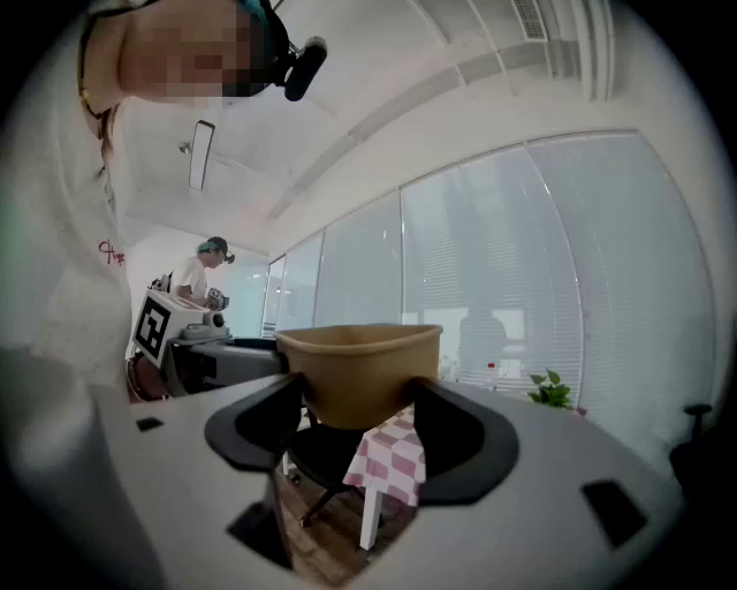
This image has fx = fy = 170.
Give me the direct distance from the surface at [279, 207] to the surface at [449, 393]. Around 3.90 metres.
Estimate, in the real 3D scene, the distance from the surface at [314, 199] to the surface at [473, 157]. Around 2.17 metres.
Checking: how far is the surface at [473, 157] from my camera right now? Around 0.95 metres.
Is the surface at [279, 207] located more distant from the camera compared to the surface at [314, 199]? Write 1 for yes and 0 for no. 1
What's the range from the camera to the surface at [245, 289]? Around 3.06 metres.
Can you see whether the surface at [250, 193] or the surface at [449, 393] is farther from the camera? The surface at [250, 193].
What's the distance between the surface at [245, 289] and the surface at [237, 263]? Around 0.55 metres.
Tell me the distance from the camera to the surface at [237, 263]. Around 2.96 metres.
